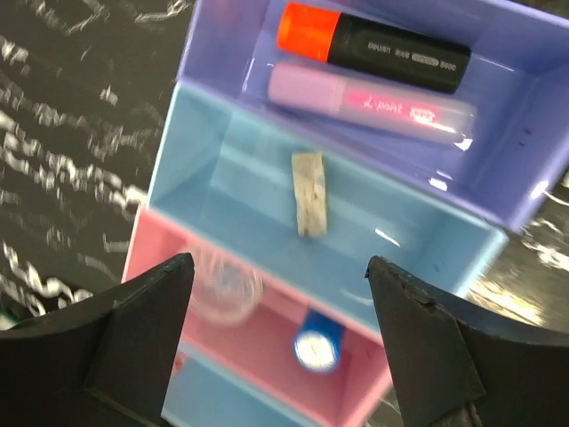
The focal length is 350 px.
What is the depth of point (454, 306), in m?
0.089
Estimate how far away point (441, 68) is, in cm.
18.4
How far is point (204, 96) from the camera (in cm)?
16.9
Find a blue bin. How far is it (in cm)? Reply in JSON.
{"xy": [222, 182], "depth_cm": 25.4}
